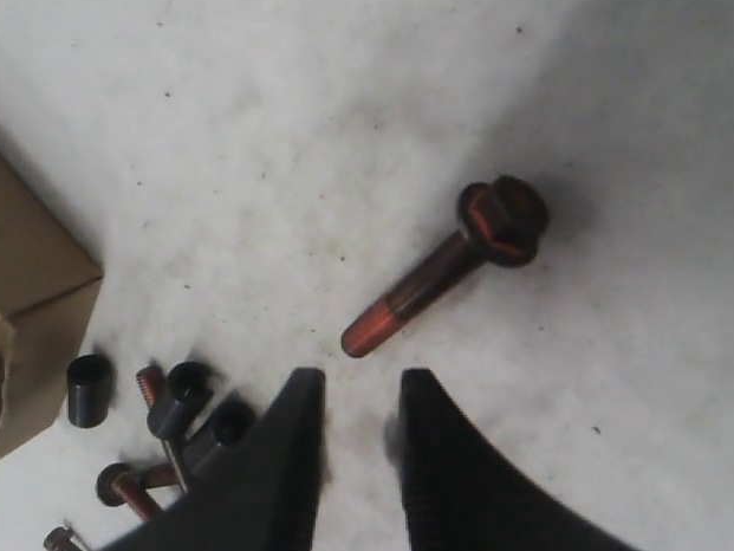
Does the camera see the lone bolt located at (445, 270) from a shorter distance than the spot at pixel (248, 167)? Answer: yes
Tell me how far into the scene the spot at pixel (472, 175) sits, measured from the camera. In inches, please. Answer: roughly 5.2 inches
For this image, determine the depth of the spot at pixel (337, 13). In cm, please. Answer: roughly 13.5 centimetres
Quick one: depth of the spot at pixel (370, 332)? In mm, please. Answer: roughly 163 millimetres
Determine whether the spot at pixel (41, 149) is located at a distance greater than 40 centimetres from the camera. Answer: no
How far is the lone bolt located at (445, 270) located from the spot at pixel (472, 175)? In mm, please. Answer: roughly 23 millimetres
